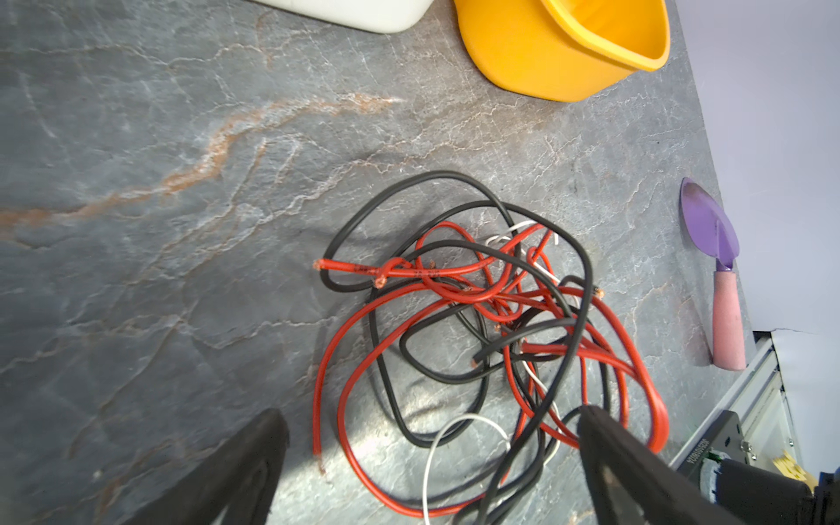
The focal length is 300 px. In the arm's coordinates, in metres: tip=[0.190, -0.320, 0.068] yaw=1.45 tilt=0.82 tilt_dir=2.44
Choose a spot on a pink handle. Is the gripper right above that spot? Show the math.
Pink handle: at (727, 322)
Going straight down, the gripper lands at: (363, 393)
Gap right in the picture ≈ 0.399 m
Gap up in the picture ≈ 0.026 m
Picture right, in the arm's axes = (cos(yaw), sin(yaw)) = (cos(1.45), sin(1.45)) = (0.121, 0.993)
Picture up, in the arm's axes = (-sin(yaw), cos(yaw)) = (-0.993, 0.121)
Move = gap right × picture right + gap up × picture up = 0.399 × (0.121, 0.993) + 0.026 × (-0.993, 0.121) = (0.022, 0.399) m
Target = tip + move = (0.190, -0.320) + (0.022, 0.399) = (0.212, 0.079) m
Distance to move = √(0.022² + 0.399²) = 0.400 m
Lined up (within 0.02 m)? 0.400 ≥ 0.02, so no
